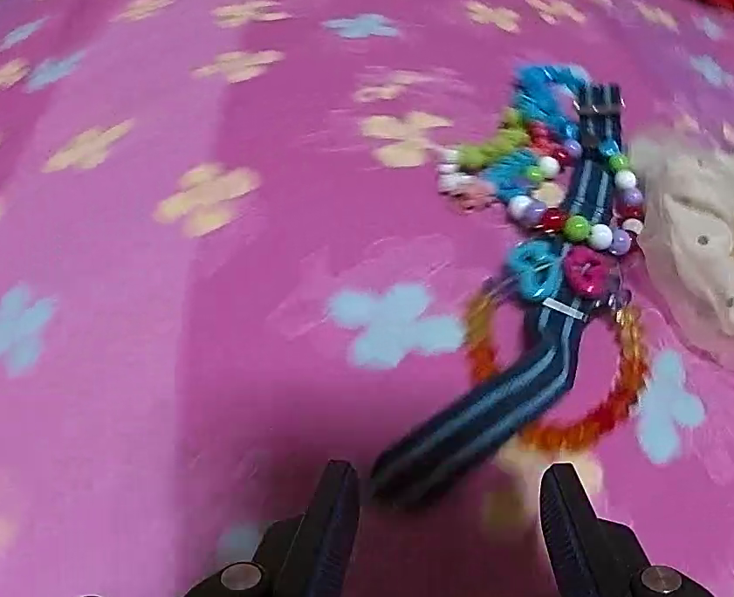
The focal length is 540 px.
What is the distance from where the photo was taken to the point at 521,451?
154mm

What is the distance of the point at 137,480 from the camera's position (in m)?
0.147

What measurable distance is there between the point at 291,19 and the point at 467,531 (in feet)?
1.004

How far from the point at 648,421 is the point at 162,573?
162 millimetres

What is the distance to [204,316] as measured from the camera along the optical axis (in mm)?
181

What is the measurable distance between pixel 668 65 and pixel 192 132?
0.308m

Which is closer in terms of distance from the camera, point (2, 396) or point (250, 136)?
point (2, 396)

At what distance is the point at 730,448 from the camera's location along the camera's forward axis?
0.153 metres

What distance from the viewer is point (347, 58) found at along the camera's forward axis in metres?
0.278

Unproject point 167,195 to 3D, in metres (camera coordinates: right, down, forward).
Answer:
(-0.085, -0.045, 0.215)

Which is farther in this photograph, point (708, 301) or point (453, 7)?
point (453, 7)

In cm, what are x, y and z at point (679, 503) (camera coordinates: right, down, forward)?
(9.9, 6.5, 14.2)

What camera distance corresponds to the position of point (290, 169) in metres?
0.223

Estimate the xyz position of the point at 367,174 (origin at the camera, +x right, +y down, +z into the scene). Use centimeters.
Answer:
(-0.1, -5.2, 22.2)

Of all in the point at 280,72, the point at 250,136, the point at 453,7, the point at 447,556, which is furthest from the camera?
the point at 453,7

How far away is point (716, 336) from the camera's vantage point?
17.1 cm

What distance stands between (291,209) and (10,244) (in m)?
0.131

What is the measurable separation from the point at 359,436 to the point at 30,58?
0.354 metres

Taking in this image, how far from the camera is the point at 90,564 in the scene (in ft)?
0.431

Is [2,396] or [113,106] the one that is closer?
[2,396]

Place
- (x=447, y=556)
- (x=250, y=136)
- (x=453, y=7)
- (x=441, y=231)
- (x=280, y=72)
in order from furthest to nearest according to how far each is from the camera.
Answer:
(x=453, y=7), (x=280, y=72), (x=250, y=136), (x=441, y=231), (x=447, y=556)

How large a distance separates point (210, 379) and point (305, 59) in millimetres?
192

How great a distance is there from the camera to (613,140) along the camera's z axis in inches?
8.63
